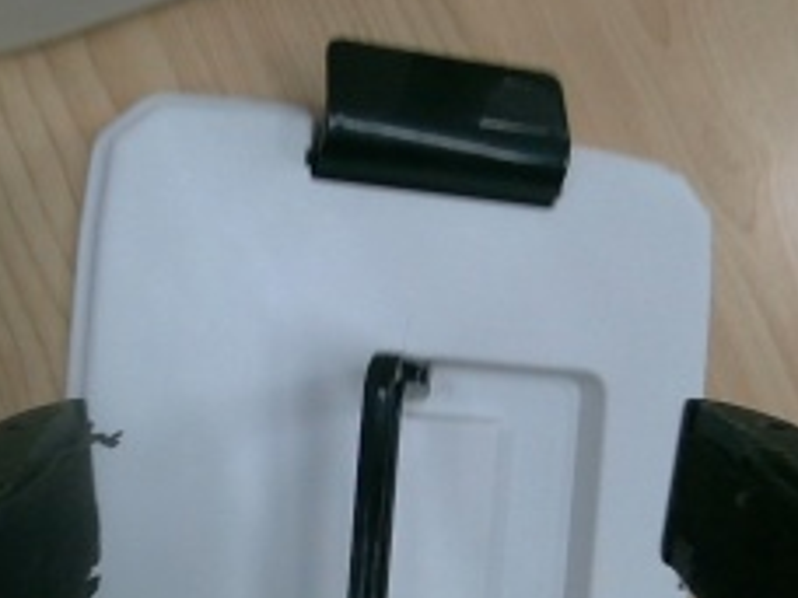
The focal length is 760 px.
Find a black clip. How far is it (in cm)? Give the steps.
Pixel: (439, 124)
Edges: (327, 108), (569, 147)
Size in the image = √((569 − 327)² + (147 − 108)²) = 245 px
True size ≈ 6.4 cm
Depth = focal length × true size ÷ size in the image = 760 × 6.4 ÷ 245 = 19.9 cm
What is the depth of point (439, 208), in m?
0.202
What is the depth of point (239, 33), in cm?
21.8
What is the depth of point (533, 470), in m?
0.217
